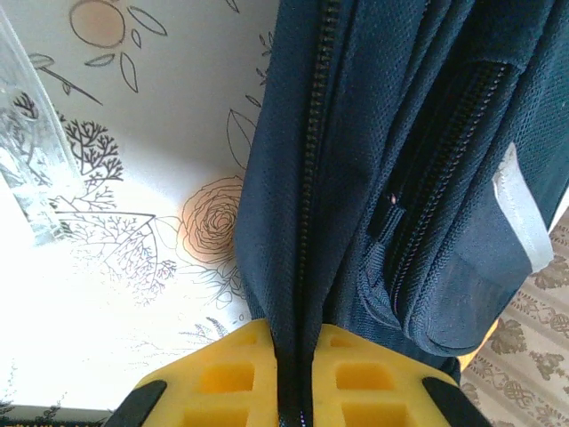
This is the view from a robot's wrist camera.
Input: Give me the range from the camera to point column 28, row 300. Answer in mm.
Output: Roughly 106 mm.
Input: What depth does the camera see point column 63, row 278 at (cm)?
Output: Roughly 11.0 cm.
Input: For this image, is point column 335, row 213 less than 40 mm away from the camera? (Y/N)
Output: N.
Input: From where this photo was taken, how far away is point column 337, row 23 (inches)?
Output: Roughly 2.8 in.
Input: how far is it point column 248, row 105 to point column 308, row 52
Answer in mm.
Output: Roughly 55 mm.
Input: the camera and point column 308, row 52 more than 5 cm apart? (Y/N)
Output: Y.
